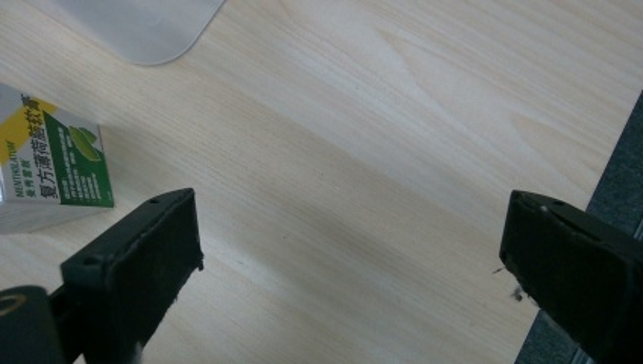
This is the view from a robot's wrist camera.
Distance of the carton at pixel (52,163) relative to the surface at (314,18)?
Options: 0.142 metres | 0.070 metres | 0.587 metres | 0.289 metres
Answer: 0.142 metres
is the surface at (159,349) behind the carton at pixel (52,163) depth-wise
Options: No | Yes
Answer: Yes
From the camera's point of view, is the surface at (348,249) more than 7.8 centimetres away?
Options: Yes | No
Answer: Yes
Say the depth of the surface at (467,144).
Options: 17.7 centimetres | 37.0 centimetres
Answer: 17.7 centimetres
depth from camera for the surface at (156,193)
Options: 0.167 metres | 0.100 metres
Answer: 0.167 metres
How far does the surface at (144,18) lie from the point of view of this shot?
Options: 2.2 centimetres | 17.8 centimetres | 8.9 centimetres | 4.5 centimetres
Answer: 17.8 centimetres
